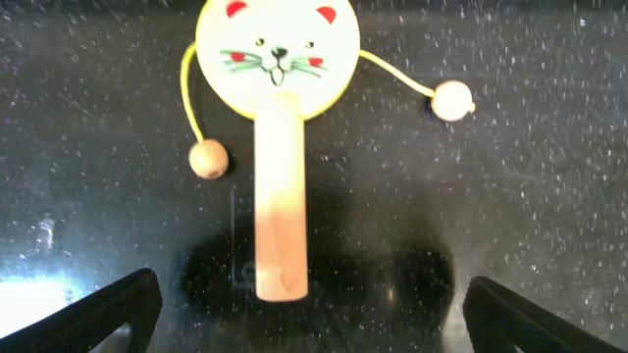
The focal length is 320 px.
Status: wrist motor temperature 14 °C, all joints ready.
Query: Taking 7.6 centimeters as the threshold, is the spot at (44, 98) beyond it from the camera? Answer yes or no.
Result: Yes
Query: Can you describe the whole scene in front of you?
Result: A toy rattle drum with a painted cat face lies on a shiny, dark surface with pale speckles. Its plain handle points towards me, and a yellow cord with a bead on the end comes off each side. The dark tips of my gripper show at the lower left and lower right, and bright light reflects off the surface at the lower left.
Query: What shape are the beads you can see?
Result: They are round, like little balls.
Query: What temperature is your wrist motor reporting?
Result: My wrist motor is at 14 °C.
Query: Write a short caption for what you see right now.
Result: A cat-faced rattle drum lies on a dark speckled surface.
Query: Can you tell how far the rattle drum near (280, 59) is from the camera? Tell me briefly.
Result: I'd say 9.7 centimeters.
